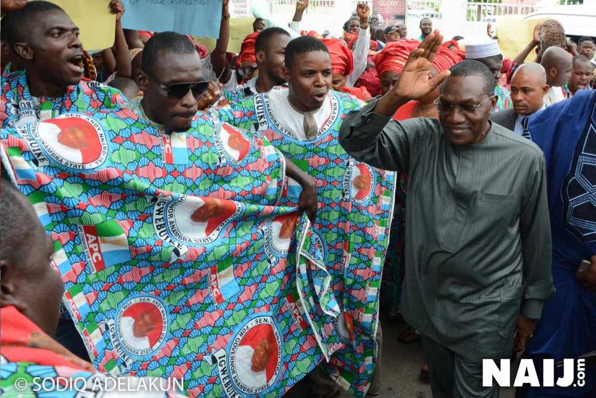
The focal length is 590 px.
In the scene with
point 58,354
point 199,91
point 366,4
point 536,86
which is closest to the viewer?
point 58,354

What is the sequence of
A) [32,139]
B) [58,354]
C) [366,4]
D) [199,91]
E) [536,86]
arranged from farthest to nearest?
1. [366,4]
2. [536,86]
3. [199,91]
4. [32,139]
5. [58,354]

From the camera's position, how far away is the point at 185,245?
9.66 ft

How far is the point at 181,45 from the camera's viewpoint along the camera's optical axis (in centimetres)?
304

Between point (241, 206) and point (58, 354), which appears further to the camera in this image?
point (241, 206)

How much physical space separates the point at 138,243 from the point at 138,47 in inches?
129

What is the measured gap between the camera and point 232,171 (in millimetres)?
3197

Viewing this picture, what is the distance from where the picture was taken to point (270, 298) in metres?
3.38

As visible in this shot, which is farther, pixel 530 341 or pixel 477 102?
pixel 530 341

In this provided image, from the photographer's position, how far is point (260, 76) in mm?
4695

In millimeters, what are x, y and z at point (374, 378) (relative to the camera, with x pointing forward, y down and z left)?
(4004, 1205, -518)

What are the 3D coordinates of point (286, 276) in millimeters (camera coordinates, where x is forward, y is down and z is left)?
(3525, 458, 71)

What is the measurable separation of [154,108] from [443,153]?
145 centimetres

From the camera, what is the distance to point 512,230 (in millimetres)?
2793

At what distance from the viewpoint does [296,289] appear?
356cm

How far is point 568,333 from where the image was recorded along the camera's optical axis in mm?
3162

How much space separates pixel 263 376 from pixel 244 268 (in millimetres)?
604

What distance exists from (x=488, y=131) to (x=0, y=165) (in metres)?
2.10

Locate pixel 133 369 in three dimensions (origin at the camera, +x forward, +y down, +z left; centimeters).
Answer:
(277, 79, 77)

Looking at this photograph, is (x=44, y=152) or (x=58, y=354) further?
(x=44, y=152)

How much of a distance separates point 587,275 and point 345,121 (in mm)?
1456

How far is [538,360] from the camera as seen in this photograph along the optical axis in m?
3.24

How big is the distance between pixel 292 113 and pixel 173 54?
944 mm
